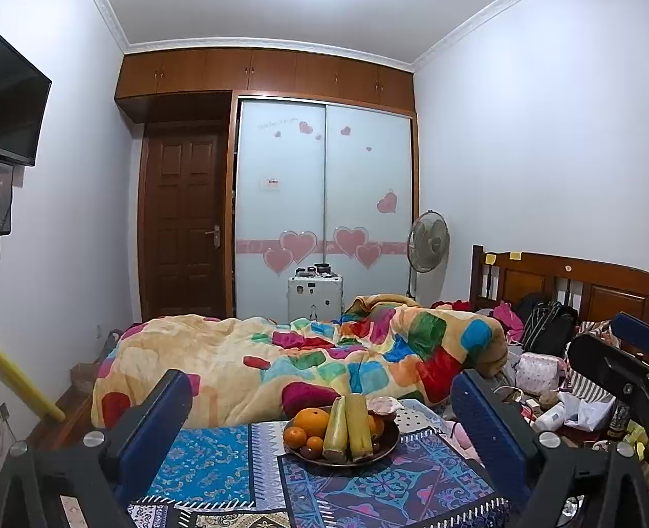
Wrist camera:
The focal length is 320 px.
<question>How far apart, point to point, are pixel (367, 269) and pixel (222, 128)? (Unit: meters) A rough figure will do. Answer in JSON.</question>
<answer>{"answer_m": 1.9}</answer>
<question>From the camera, how far is pixel (71, 203)? (Unit: meters) A rough figure will do. Answer in JSON.</question>
<answer>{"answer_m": 1.5}</answer>
<question>Which is further off, pixel (153, 56) or pixel (222, 128)? Answer in JSON.</question>
<answer>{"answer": "pixel (222, 128)"}</answer>
<question>Could you work out the distance between pixel (152, 287) and pixel (153, 56)? (Unit: meters) A rough figure will do. Answer in JSON.</question>
<answer>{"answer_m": 2.1}</answer>
<question>Checking: how far is pixel (338, 19) from pixel (71, 203)? (Unit: meters) A rough figure will do. Answer in JSON.</question>
<answer>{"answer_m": 2.2}</answer>
